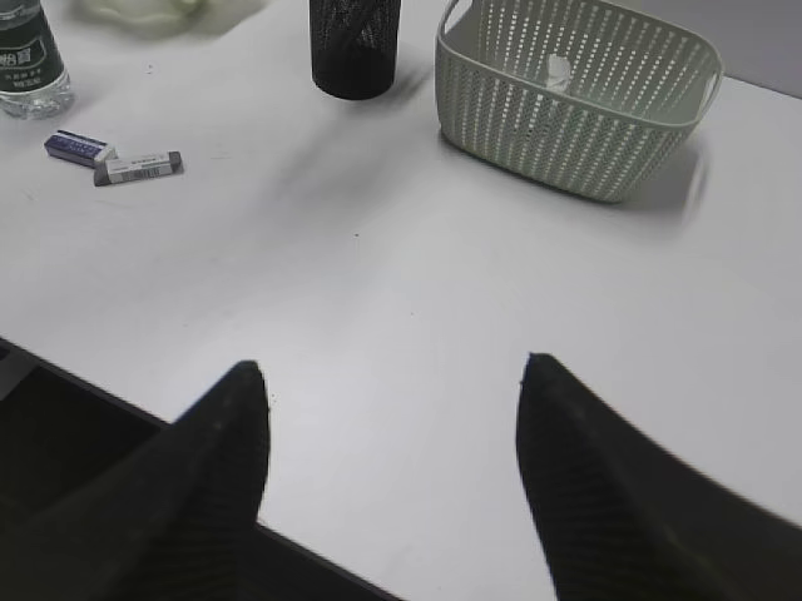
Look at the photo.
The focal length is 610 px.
**Should the camera pan left to bring the basket seen at <594, 137> to the centre of the shot?**
No.

**If the basket seen at <594, 137> were pushed sideways toward the image's middle, would it go right or left?**
Left.

